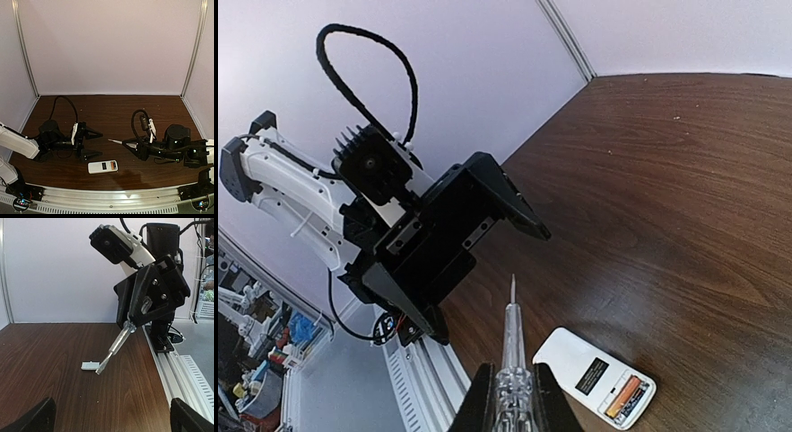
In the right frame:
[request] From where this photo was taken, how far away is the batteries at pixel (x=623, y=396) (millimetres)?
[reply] 227 mm
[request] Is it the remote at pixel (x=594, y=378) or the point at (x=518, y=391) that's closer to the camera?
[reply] the point at (x=518, y=391)
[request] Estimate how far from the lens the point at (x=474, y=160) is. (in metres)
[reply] 0.218 m
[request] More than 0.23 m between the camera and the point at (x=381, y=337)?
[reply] yes
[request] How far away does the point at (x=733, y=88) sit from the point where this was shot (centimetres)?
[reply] 42.2 cm
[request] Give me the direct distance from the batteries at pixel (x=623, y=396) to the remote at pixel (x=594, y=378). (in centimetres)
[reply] 3.4 cm
